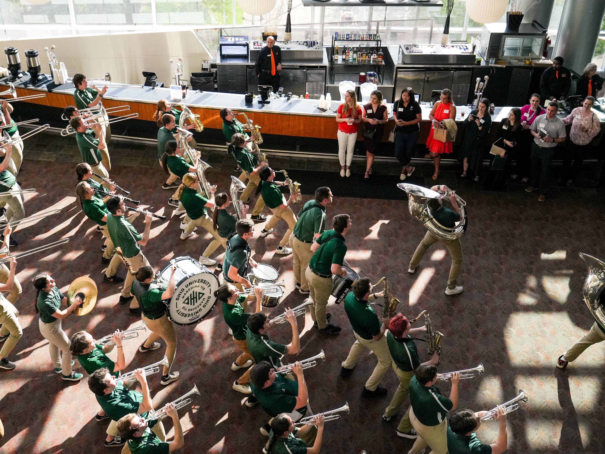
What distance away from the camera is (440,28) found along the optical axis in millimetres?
13564

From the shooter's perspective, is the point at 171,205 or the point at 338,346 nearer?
the point at 338,346

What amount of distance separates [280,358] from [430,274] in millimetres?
3015

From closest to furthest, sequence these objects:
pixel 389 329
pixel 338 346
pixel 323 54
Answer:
pixel 389 329 < pixel 338 346 < pixel 323 54

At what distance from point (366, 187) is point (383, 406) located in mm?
4188

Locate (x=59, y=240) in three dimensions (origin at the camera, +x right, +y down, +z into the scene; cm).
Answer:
(-327, 18, 772)

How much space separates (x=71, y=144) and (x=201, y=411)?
20.7 ft

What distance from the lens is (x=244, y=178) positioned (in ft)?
28.7

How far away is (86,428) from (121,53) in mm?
9328

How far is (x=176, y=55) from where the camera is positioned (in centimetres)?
1284

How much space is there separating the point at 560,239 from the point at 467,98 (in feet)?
17.1

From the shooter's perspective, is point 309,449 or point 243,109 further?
point 243,109

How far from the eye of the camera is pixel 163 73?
12975 millimetres

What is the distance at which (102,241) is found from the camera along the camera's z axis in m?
7.74

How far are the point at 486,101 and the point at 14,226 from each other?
22.3 ft

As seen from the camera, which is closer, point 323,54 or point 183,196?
point 183,196

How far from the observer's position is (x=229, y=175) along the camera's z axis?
30.6ft

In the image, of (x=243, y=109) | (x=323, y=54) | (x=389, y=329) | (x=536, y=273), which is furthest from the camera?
(x=323, y=54)

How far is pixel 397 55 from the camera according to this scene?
1248cm

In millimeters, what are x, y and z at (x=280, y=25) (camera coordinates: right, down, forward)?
(-518, -4672, 13453)

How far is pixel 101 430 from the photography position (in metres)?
5.25

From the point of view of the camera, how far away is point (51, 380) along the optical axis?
5.74 metres

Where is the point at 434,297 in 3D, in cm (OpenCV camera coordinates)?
(156, 84, 692)
